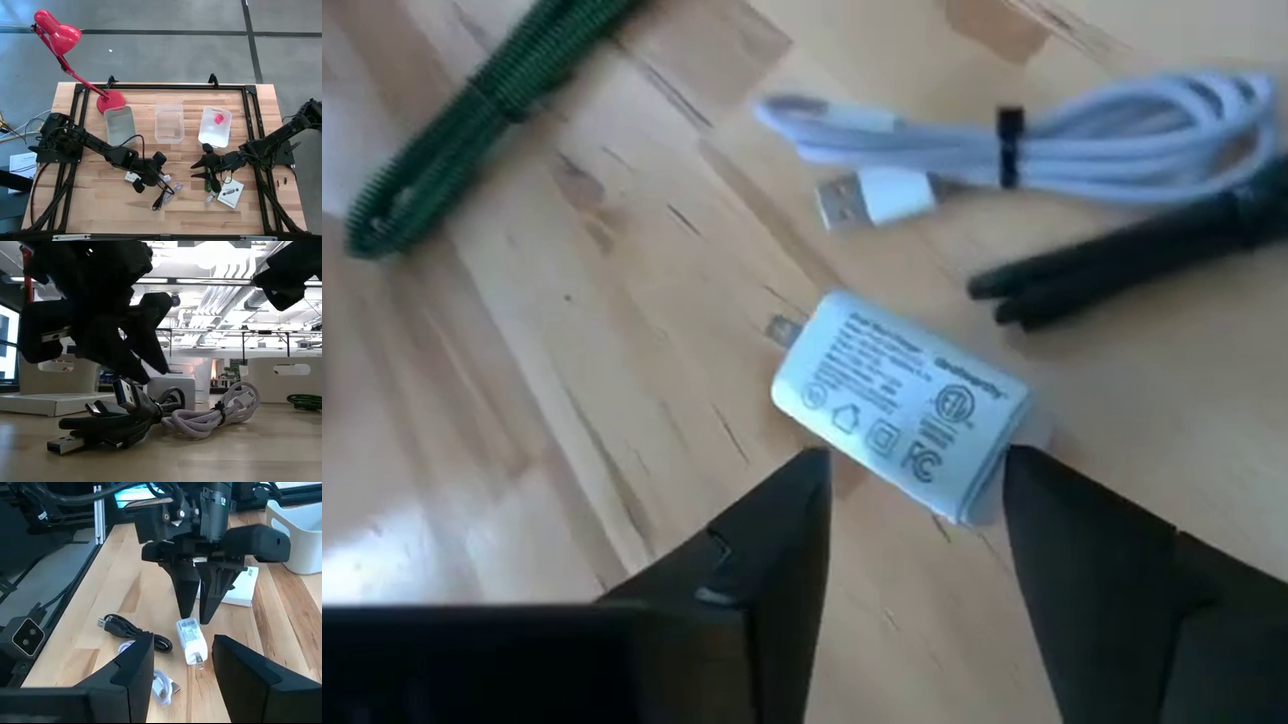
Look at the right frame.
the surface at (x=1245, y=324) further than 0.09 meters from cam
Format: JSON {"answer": true}
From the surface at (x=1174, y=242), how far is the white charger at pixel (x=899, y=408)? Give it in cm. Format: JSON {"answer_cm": 6.5}
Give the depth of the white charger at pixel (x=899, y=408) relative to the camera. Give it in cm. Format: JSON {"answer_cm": 11.3}
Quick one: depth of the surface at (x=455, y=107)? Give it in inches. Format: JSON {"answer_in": 9.6}
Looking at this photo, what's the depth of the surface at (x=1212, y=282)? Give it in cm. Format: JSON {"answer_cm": 13.2}
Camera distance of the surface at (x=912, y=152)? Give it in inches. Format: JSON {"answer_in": 5.8}
